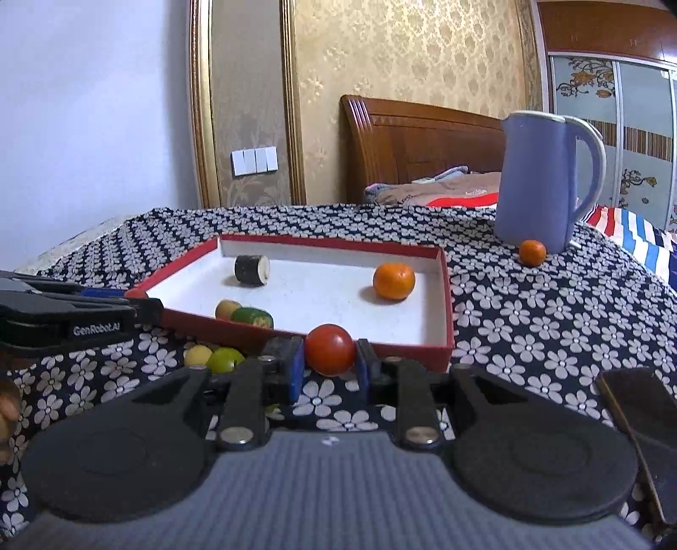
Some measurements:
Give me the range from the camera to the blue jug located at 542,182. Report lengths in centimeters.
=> 41.3 cm
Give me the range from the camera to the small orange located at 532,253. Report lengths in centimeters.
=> 38.7 cm
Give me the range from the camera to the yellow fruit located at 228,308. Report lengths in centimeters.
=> 28.8 cm
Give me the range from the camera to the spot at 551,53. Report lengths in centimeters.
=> 217.2 cm
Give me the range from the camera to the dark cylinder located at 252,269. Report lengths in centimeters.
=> 36.3 cm
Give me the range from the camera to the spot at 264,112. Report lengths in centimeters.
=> 107.1 cm
